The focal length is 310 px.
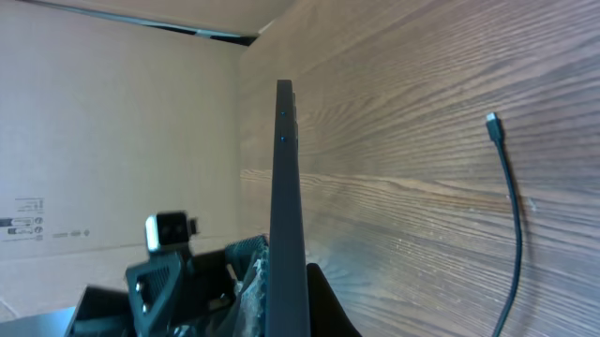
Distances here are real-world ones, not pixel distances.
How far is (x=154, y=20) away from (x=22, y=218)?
659 mm

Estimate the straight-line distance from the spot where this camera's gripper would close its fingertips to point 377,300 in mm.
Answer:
414

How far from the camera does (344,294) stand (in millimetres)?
525

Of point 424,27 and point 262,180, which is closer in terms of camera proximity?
point 424,27

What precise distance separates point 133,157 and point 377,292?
2.668ft

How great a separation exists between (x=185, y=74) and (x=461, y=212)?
90.1 centimetres

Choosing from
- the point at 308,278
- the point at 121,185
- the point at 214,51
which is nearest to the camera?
the point at 308,278

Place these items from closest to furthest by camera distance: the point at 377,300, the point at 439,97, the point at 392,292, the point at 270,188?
the point at 439,97 → the point at 392,292 → the point at 377,300 → the point at 270,188

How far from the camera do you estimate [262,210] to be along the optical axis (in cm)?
86.2

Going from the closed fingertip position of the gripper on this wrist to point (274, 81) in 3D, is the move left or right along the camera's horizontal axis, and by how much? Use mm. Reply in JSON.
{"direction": "left", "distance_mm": 57}

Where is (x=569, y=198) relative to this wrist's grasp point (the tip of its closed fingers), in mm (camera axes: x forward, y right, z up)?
(154, 225, 8)

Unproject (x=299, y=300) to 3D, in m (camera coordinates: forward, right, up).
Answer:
(0.064, 0.000, -0.028)

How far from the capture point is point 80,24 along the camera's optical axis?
2.731 feet

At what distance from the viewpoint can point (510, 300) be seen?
0.288 metres

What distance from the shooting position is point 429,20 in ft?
1.178

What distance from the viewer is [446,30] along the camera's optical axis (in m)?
0.340

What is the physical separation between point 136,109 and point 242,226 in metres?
0.495

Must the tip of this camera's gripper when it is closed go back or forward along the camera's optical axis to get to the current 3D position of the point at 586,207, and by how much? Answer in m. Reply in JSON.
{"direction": "forward", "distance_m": 0.146}

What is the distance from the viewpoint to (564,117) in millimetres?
250

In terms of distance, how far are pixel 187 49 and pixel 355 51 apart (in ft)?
2.241

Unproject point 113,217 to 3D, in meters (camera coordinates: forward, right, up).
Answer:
(0.926, -0.562, -0.155)

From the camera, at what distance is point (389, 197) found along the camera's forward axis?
426 millimetres

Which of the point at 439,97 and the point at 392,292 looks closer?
the point at 439,97

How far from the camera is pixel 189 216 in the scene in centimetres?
101.5

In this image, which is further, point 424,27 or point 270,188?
point 270,188

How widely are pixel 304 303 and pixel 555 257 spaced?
0.979 feet

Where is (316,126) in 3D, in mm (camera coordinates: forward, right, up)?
(588, 37, 78)
